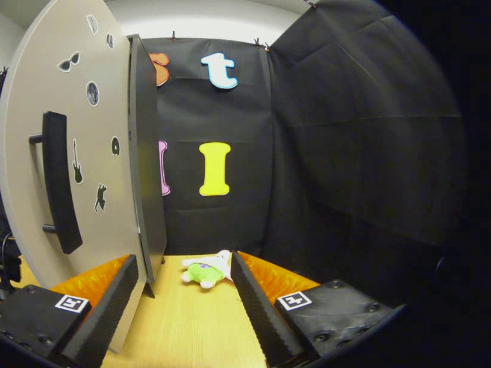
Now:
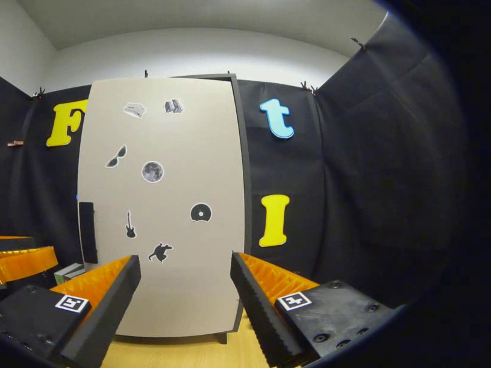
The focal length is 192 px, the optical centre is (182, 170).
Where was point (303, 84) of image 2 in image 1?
[256, 41]
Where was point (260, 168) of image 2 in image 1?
[199, 116]
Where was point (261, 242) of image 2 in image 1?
[201, 191]
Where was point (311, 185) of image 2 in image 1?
[257, 135]
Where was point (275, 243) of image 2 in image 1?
[217, 193]
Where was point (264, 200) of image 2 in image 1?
[202, 147]
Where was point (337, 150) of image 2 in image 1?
[284, 102]
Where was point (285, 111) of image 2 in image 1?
[230, 63]
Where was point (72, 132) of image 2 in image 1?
hidden
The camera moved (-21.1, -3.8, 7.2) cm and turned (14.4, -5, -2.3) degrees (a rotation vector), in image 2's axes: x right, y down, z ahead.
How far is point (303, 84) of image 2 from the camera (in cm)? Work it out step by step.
Same point in image 1: (256, 41)
Lens distortion: too large to triangulate
Estimated depth ≈ 101.7 cm
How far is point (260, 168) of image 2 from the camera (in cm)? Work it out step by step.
Same point in image 1: (199, 116)
Lens distortion: too large to triangulate
Estimated depth ≈ 88.3 cm
